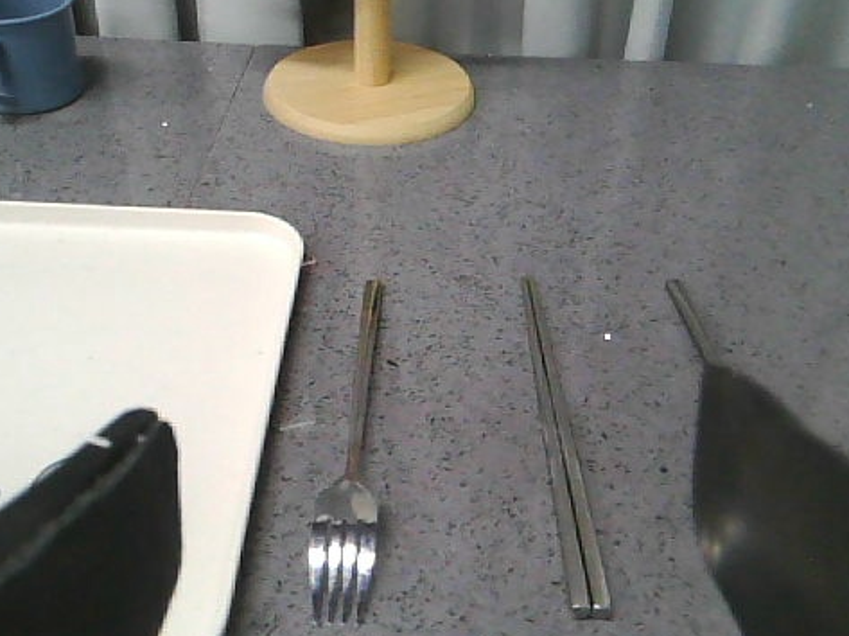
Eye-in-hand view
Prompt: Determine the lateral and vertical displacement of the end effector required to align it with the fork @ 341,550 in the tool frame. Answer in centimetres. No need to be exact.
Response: Left: 3 centimetres and down: 15 centimetres.

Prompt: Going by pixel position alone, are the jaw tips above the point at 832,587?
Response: Yes.

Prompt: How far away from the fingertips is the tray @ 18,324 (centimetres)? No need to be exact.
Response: Roughly 35 centimetres.

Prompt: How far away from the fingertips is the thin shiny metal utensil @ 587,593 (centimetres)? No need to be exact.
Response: Roughly 23 centimetres.

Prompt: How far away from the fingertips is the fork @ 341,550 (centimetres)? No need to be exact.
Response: Roughly 23 centimetres.

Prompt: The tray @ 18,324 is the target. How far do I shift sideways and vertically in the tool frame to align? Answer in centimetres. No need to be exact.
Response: Left: 19 centimetres and down: 12 centimetres.

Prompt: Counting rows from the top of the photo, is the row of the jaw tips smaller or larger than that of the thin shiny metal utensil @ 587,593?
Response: Smaller.

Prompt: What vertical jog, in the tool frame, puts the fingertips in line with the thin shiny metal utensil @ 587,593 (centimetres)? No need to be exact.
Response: Down: 16 centimetres.

